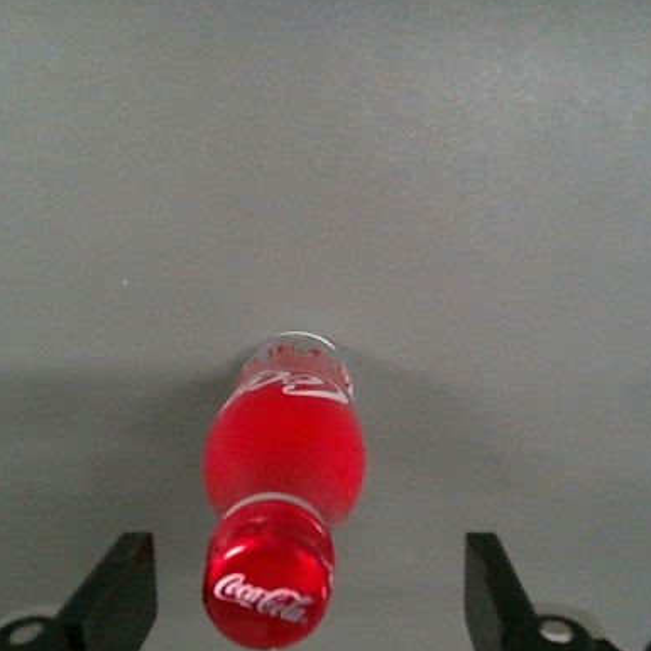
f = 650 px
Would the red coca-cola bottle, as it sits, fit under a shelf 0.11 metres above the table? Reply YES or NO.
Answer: NO
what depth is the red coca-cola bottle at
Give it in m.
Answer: 0.180 metres
